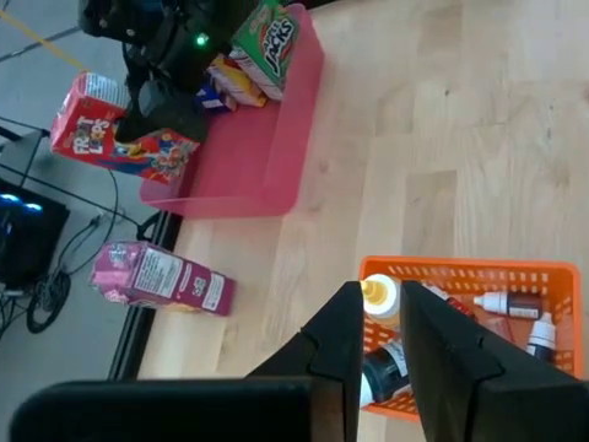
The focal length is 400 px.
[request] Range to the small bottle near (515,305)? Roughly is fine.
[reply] 294 millimeters
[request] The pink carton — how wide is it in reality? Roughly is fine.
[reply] 51 millimeters
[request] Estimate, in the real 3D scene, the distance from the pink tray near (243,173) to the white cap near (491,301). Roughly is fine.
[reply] 331 millimeters
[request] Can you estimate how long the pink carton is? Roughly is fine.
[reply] 132 millimeters
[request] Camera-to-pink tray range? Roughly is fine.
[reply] 499 millimeters
